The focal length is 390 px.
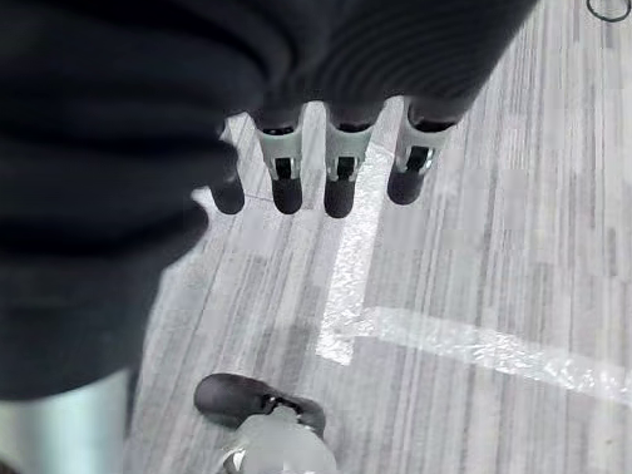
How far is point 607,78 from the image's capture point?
771mm

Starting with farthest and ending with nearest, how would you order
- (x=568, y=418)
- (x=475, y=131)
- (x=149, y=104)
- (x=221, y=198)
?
(x=475, y=131), (x=568, y=418), (x=221, y=198), (x=149, y=104)

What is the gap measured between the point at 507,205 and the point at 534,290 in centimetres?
14.1

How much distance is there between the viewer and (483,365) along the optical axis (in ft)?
1.93

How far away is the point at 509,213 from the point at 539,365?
9.22 inches

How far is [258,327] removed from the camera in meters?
0.56

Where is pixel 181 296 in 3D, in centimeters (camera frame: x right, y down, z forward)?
(-20.2, 9.0, 57.3)

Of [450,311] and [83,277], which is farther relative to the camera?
[450,311]

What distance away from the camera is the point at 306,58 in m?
0.07

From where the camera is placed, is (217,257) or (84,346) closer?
(84,346)

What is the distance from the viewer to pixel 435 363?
1.914 ft

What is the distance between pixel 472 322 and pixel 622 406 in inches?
9.22

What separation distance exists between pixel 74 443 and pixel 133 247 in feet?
0.16

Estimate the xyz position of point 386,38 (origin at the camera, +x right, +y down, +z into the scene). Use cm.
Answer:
(1.2, -3.5, 7.3)

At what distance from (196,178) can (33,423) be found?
5.8cm

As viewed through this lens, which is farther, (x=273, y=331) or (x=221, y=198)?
(x=273, y=331)

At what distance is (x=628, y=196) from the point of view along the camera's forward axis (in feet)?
2.30

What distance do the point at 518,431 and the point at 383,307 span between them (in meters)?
0.25

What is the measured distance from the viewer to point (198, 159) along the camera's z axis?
63 millimetres

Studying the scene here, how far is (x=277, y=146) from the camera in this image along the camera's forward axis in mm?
154

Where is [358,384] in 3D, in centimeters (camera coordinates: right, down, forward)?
(5.8, 20.9, 56.0)

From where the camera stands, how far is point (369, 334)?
57.7cm

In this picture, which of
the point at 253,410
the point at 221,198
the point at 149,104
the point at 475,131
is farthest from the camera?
the point at 475,131
